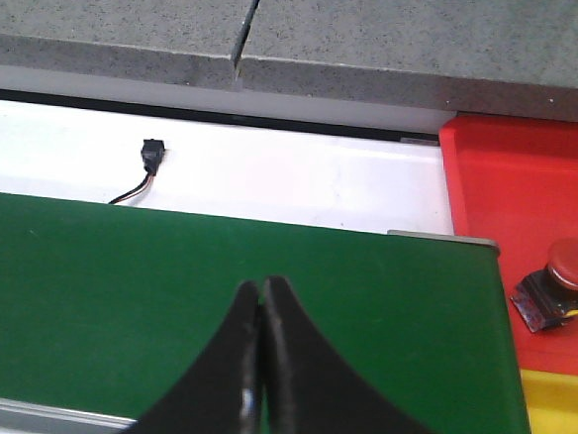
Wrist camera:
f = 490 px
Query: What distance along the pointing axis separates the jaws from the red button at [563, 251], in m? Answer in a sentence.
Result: Along where the gripper points, the separation between its tips and the red button at [563, 251] is 0.207 m.
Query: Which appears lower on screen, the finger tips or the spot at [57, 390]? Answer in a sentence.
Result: The spot at [57, 390] is lower in the photo.
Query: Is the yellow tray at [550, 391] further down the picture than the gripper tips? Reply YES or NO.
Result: YES.
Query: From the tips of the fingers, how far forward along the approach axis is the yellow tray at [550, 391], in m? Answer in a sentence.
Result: Measured along the approach axis, the fingertips are short of the yellow tray at [550, 391] by 0.166 m.
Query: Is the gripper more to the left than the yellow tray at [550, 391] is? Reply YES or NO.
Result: YES
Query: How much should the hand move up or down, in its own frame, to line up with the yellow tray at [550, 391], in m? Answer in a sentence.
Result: The gripper's vertical error to the yellow tray at [550, 391], expressed in its own frame, is 0.178 m down.
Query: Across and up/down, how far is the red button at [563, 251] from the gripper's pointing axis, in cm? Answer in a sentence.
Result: To center the red button at [563, 251] on the tool axis, the gripper moves 20.7 cm right and 9.2 cm down.
